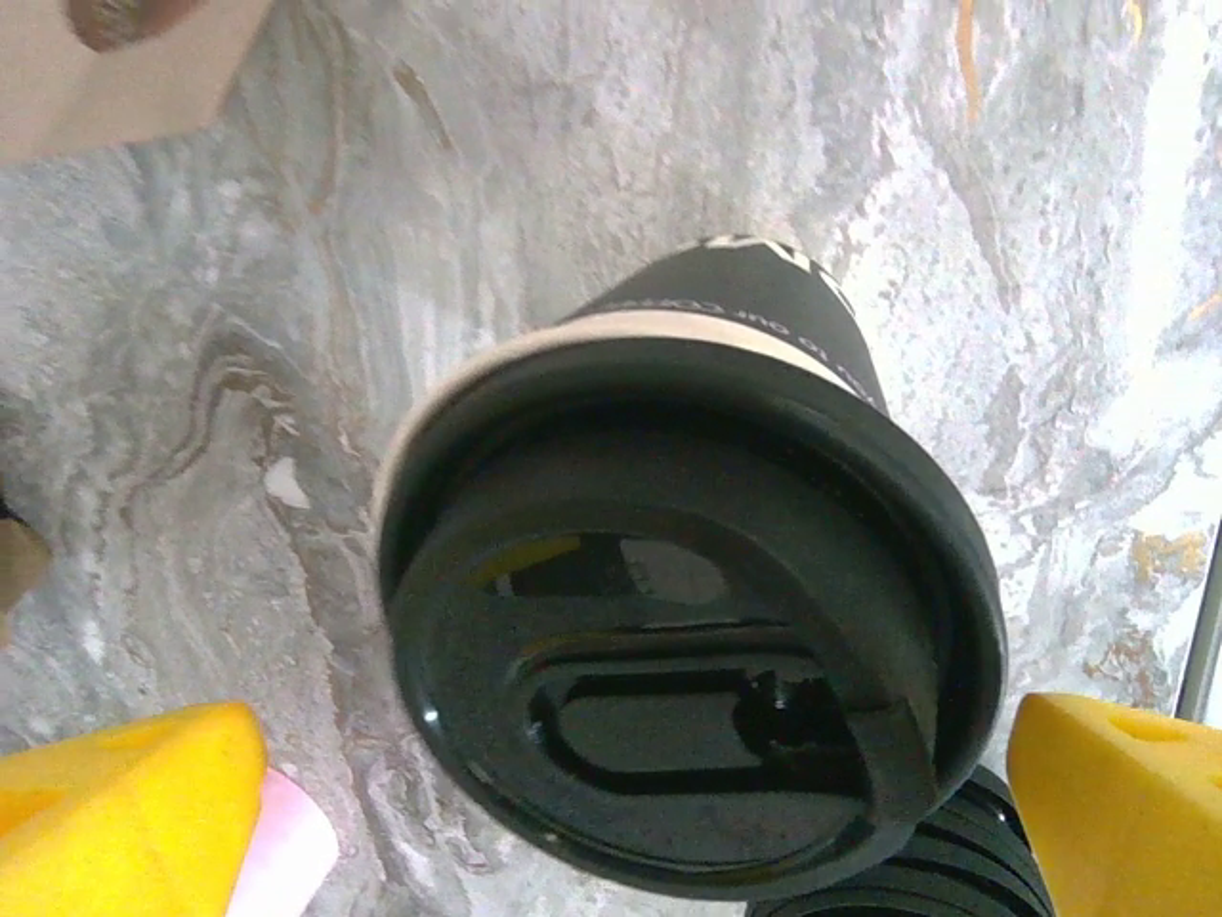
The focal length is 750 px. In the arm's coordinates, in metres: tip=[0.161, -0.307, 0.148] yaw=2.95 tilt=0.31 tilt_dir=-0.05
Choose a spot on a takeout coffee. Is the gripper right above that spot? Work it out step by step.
Takeout coffee: pixel (688, 631)
Spot straight below the gripper: (637, 725)
Gap right in the image ≈ 0.006 m
Gap up in the image ≈ 0.016 m
Image right, in the arm's axes = (cos(yaw), sin(yaw)) = (cos(2.95), sin(2.95)) = (-0.982, 0.190)
Image up, in the arm's axes = (-sin(yaw), cos(yaw)) = (-0.190, -0.982)
Move = gap right * image right + gap up * image up = 0.006 * (-0.982, 0.190) + 0.016 * (-0.190, -0.982) = (-0.009, -0.015) m
New position = tip + move = (0.161, -0.307) + (-0.009, -0.015) = (0.152, -0.322) m
Length of the move = sqrt((-0.009)^2 + (-0.015)^2) = 0.017 m
Lined up (within 0.02 m)? 0.017 < 0.02, so yes
